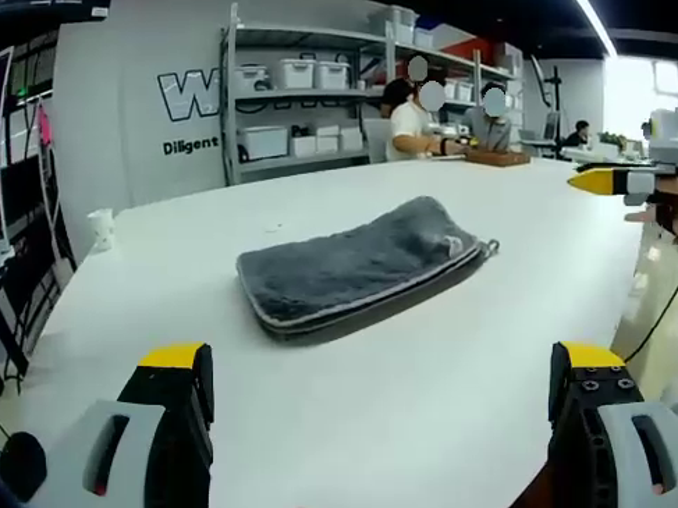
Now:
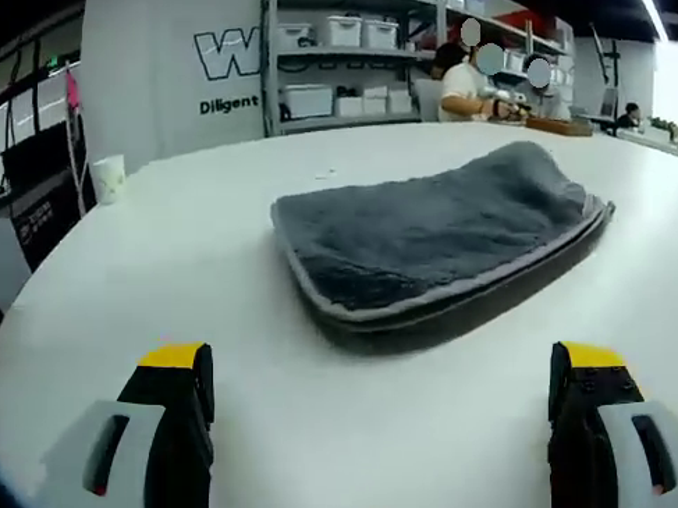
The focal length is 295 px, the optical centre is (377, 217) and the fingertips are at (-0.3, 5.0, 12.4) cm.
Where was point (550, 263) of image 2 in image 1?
[413, 293]
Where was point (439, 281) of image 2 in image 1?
[328, 305]
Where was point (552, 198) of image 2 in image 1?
[426, 246]
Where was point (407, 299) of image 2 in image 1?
[308, 315]
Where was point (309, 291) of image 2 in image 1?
[260, 313]
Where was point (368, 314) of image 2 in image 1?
[288, 322]
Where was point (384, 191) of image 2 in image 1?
[313, 245]
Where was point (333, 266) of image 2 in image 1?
[272, 298]
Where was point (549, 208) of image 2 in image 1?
[423, 253]
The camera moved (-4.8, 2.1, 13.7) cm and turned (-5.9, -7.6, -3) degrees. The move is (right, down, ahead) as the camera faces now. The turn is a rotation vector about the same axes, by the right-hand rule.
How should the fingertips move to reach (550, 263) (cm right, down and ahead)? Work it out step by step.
Same point in image 1: (413, 293)
Lens distortion: too large to triangulate
Depth by eye ≈ 21.2 cm
Right of the camera ≈ 14.3 cm
Down from the camera ≈ 3.8 cm
From the fingertips = (right, down, depth) − fingertips = (14.3, 3.8, 21.2) − (-0.3, 5.0, 12.4) = (14.6, -1.2, 8.8) cm
If I closed now, would that point be between the fingertips? no
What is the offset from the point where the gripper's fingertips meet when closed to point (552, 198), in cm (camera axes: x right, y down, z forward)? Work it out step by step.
Same point in image 1: (426, 246)
Lens distortion: too large to triangulate
Depth by eye ≈ 23.3 cm
Right of the camera ≈ 15.8 cm
Down from the camera ≈ -1.8 cm
From the fingertips = (right, down, depth) − fingertips = (15.8, -1.8, 23.3) − (-0.3, 5.0, 12.4) = (16.1, -6.8, 10.9) cm
If I closed now, would that point be between the fingertips? no
